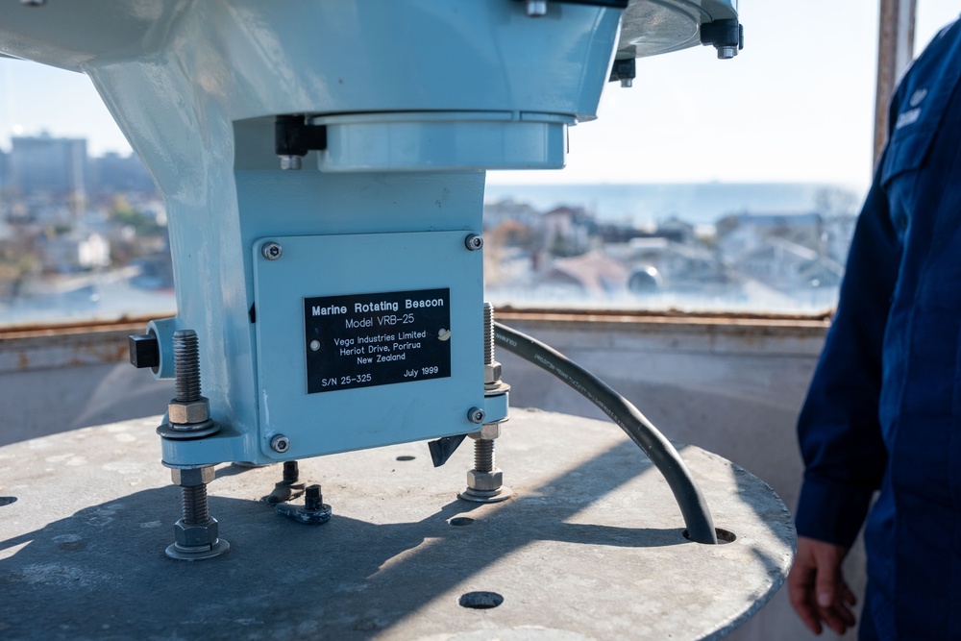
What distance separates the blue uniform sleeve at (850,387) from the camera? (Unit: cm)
148.5 cm
